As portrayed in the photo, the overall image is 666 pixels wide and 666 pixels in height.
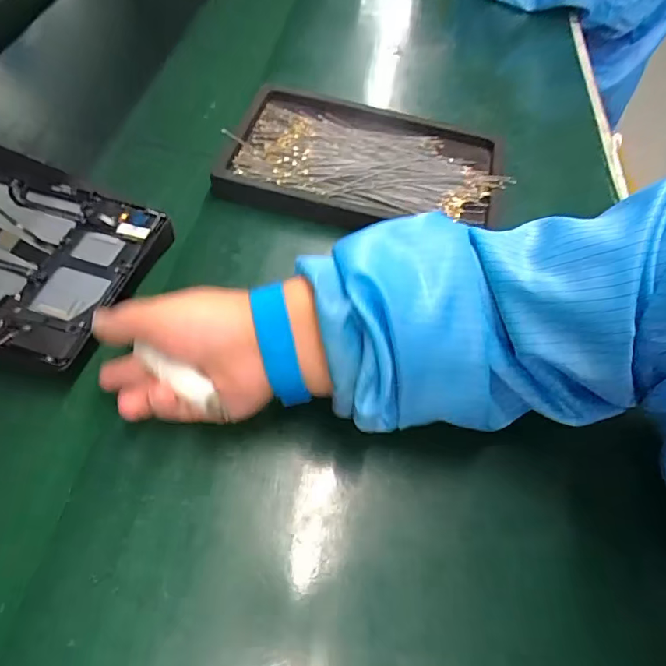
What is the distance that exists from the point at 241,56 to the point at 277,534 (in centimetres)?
64.3

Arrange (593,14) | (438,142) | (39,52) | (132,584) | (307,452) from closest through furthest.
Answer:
(132,584) → (307,452) → (438,142) → (593,14) → (39,52)

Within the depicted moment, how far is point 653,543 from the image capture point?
0.258 m

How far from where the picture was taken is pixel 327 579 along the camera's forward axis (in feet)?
0.830

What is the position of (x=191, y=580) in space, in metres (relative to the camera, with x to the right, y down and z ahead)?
(-0.077, 0.135, 0.244)

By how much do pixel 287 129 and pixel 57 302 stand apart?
0.259m

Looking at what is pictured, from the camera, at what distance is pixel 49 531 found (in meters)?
0.251

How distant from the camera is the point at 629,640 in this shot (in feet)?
0.787

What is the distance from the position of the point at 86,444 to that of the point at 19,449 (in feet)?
0.132

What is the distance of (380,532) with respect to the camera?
26.7 centimetres

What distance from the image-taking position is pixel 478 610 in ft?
0.815

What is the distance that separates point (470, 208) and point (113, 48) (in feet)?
3.933

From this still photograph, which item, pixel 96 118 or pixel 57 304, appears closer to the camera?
pixel 57 304

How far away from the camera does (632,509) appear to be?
0.268 m

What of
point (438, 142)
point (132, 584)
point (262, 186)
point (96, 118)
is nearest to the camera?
point (132, 584)

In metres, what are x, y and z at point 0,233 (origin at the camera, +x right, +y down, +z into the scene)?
(-0.251, -0.075, 0.343)

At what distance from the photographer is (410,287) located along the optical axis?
0.794 ft

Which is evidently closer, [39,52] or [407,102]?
[407,102]

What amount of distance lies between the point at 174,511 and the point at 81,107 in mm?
1510

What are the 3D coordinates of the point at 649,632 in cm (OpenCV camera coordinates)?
(16.2, 15.4, 24.1)

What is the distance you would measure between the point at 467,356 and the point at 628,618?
6.33 inches

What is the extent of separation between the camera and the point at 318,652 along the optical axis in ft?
0.767

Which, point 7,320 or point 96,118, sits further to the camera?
point 96,118
